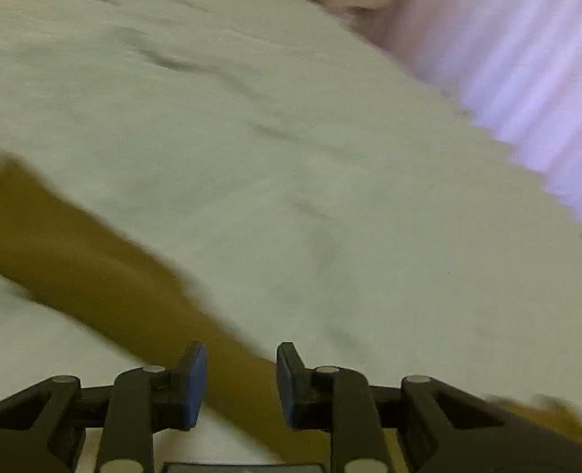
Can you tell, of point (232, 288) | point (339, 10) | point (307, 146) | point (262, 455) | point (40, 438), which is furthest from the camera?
point (339, 10)

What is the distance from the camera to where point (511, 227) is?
64.3 cm

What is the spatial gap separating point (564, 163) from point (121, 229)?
1701mm

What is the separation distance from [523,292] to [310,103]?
0.39 m

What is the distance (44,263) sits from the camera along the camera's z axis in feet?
0.69

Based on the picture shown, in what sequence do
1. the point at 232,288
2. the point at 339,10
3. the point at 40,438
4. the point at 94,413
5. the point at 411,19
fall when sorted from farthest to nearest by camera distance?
the point at 411,19 > the point at 339,10 > the point at 232,288 > the point at 94,413 > the point at 40,438

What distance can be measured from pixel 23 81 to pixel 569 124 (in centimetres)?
171.0

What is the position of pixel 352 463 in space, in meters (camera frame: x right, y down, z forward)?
(0.011, 0.037, 0.062)

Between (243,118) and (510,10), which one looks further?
(510,10)

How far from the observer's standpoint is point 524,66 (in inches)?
52.02

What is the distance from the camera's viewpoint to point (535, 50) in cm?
126.5

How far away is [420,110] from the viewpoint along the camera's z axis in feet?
2.63

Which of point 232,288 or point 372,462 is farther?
point 232,288

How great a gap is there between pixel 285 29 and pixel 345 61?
0.13 metres

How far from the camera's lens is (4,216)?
0.22m

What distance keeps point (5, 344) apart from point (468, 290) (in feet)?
1.44

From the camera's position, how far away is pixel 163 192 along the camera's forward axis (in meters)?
0.31

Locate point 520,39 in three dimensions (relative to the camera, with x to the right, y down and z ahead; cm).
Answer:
(87.3, -73.5, 127.7)

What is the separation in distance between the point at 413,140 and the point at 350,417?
635mm

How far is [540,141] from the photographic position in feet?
4.69

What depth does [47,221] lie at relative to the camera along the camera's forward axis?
0.23m

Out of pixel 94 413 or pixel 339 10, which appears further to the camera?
pixel 339 10

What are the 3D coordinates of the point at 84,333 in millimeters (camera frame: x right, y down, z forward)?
(-115, 54, 211)
